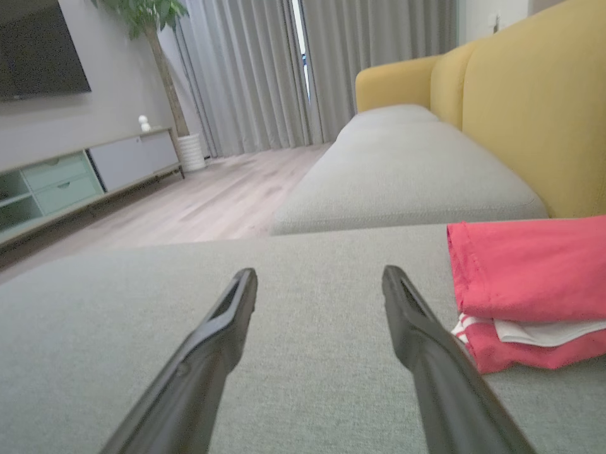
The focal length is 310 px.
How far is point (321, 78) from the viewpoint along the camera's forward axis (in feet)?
11.47

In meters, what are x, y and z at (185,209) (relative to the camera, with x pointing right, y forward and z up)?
(-0.792, 2.141, 0.119)

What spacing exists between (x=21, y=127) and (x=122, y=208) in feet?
2.56

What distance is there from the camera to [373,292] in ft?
0.95

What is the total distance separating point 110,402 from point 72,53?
3.06m

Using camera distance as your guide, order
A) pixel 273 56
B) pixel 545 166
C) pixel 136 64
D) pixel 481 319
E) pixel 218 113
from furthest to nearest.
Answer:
1. pixel 218 113
2. pixel 273 56
3. pixel 136 64
4. pixel 545 166
5. pixel 481 319

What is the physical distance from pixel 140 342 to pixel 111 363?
0.03 metres

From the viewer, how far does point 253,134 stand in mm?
3939

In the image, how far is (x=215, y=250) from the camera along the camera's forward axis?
0.47 m

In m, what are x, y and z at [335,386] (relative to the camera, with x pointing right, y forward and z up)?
(0.022, 0.204, -0.110)

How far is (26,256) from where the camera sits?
6.017 ft

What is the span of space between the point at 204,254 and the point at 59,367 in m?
0.22

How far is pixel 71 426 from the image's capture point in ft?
0.71

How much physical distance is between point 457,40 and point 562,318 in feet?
11.87

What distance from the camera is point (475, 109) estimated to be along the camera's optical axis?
3.815 ft

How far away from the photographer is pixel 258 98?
3.76 meters

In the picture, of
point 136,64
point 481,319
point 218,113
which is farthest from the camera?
point 218,113

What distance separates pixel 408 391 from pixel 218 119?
4180 millimetres

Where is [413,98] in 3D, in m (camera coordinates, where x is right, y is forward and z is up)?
(0.884, 2.516, 1.022)

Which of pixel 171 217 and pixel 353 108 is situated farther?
pixel 353 108

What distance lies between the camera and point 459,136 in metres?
1.04

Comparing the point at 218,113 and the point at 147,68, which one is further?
the point at 218,113

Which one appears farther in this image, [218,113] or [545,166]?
[218,113]
